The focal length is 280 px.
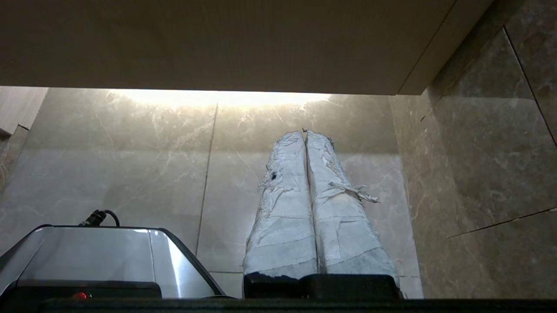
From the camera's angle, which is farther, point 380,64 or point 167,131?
point 167,131

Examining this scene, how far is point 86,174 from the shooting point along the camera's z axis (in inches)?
29.52

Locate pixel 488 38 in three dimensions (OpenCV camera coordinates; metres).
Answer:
(0.359, -0.206, 0.477)

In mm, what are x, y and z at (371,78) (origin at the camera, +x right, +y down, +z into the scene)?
(194, -171, 599)

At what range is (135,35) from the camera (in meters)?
0.502

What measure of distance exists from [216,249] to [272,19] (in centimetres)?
54.0

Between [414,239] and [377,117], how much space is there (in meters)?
0.369

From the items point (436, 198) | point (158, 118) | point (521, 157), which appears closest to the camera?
point (521, 157)

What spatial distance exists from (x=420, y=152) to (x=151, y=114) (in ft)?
2.506

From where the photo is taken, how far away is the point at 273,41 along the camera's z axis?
20.33 inches

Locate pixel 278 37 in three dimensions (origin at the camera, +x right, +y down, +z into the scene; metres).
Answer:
(-0.006, -0.220, 0.508)

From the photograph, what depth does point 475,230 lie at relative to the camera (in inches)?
19.84

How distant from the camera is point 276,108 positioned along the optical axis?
87.2cm

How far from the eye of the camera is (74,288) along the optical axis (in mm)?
439

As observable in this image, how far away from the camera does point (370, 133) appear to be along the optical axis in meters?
0.832

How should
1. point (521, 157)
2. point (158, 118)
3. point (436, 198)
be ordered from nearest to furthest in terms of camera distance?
point (521, 157) < point (436, 198) < point (158, 118)

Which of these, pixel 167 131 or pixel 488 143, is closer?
pixel 488 143

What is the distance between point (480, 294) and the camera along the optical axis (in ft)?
1.604

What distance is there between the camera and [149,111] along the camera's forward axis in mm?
844

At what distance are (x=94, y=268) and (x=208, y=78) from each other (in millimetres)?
413

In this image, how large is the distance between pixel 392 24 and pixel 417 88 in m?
0.207

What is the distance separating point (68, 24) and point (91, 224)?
367 millimetres
